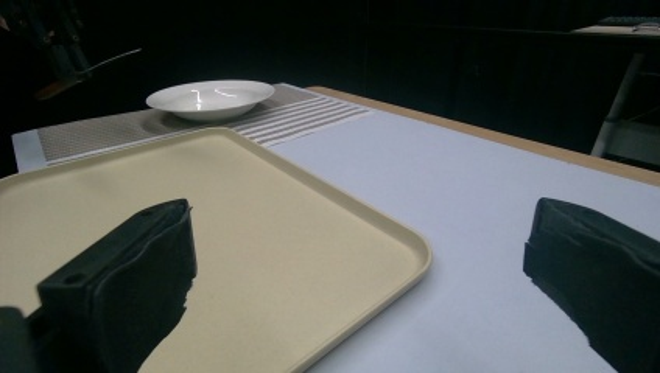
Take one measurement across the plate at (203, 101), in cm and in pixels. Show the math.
Physical size ≈ 19.2 cm
Edges: (147, 101), (263, 101)
Size in pixels = 263 - 147 = 116 px
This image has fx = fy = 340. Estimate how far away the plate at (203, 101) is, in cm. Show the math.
Depth = focal length * physical size / size in pixels = 340 * 19.2 / 116 = 56.3 cm
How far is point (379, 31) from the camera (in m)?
1.411
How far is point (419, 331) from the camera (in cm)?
20.5
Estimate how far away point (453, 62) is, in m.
1.409
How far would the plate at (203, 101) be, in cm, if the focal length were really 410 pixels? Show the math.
Depth = focal length * physical size / size in pixels = 410 * 19.2 / 116 = 67.9 cm
